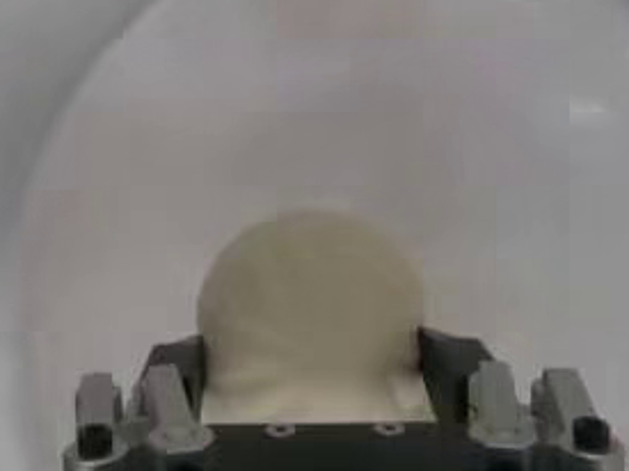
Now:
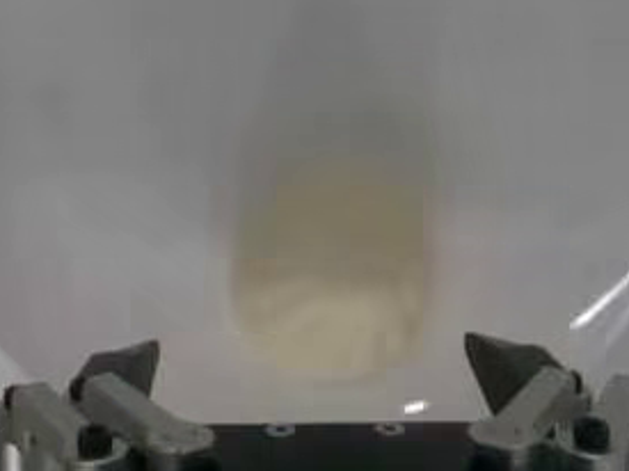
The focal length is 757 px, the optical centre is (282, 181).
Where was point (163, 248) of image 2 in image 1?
hidden
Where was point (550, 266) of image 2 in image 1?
out of view
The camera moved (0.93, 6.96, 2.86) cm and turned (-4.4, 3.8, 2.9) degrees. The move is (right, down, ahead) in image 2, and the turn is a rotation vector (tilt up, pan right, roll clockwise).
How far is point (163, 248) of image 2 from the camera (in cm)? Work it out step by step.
Same point in image 1: hidden, so can't triangulate
Estimated depth ≈ 28.6 cm
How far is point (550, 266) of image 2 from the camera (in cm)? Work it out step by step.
Same point in image 1: out of view, so can't triangulate
Estimated depth ≈ 32.3 cm
